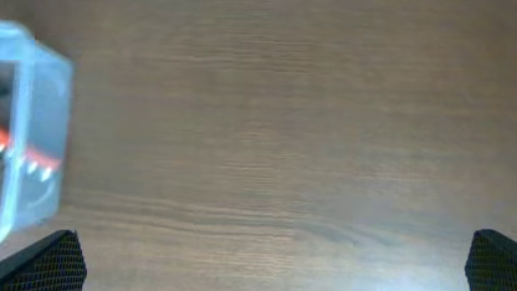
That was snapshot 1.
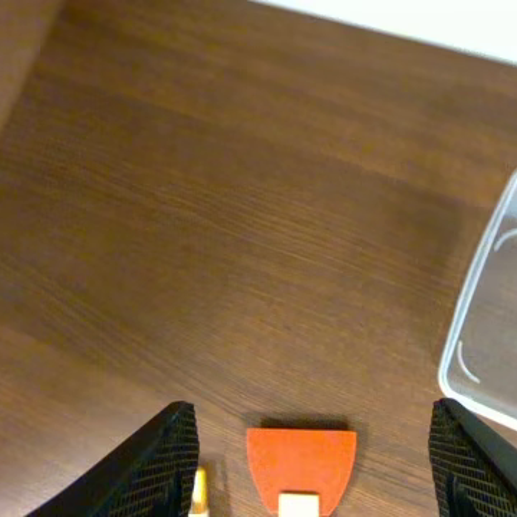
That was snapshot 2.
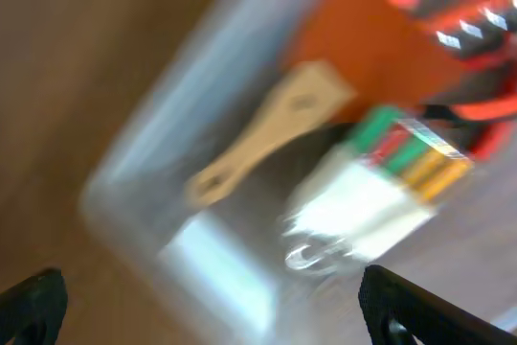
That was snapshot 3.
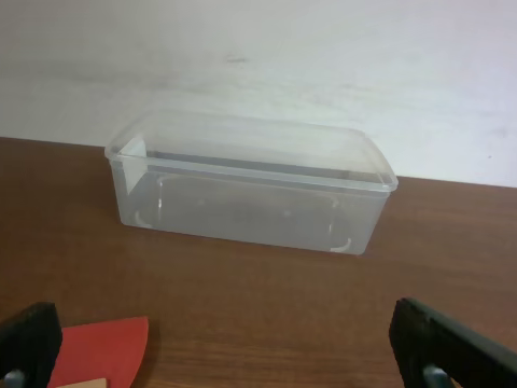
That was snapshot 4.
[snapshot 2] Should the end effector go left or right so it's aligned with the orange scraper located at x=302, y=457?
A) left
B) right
A
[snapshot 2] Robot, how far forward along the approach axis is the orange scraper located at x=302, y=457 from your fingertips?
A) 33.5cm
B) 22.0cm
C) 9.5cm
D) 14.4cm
B
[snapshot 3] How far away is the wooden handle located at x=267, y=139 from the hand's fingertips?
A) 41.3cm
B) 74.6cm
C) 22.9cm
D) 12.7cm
D
